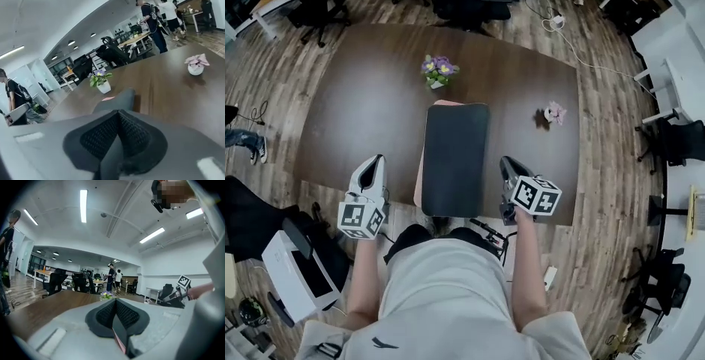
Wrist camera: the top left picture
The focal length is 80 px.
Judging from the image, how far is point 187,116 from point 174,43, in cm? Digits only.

310.5

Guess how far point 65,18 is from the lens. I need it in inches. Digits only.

87.0

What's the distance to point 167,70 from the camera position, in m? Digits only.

0.374

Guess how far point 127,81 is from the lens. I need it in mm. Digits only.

506

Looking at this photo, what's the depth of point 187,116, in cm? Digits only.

19.1

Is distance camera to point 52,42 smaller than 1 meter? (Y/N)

N.

